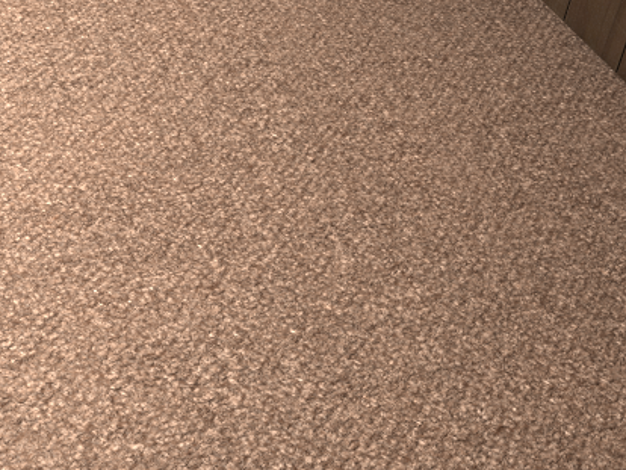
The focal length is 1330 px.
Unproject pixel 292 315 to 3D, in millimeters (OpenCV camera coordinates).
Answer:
(-37, 132, 2371)

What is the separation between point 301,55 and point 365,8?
0.93ft

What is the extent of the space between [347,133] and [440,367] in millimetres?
613

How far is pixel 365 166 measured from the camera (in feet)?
8.89

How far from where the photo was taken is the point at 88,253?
7.82ft

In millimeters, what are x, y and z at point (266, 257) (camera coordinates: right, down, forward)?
(-84, 39, 2463)

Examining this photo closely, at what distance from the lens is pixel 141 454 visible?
2101 millimetres

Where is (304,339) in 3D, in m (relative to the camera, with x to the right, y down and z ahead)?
(-0.02, 0.17, 2.34)

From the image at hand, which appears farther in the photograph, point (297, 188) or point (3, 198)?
point (297, 188)

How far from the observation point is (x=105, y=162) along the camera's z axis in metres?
2.57

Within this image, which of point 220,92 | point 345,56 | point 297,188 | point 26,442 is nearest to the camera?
point 26,442

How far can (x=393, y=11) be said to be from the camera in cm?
317

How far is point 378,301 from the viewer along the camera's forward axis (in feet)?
8.00

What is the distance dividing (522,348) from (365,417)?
0.34 meters

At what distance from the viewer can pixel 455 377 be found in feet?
7.69

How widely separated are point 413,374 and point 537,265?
401 millimetres

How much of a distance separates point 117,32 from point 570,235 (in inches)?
40.9

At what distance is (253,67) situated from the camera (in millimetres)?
2893

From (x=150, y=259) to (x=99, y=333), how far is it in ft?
0.66

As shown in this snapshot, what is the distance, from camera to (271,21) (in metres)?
3.04

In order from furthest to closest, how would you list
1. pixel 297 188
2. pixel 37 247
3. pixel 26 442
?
pixel 297 188
pixel 37 247
pixel 26 442

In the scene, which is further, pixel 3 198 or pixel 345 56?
pixel 345 56

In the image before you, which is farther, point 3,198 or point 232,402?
point 3,198
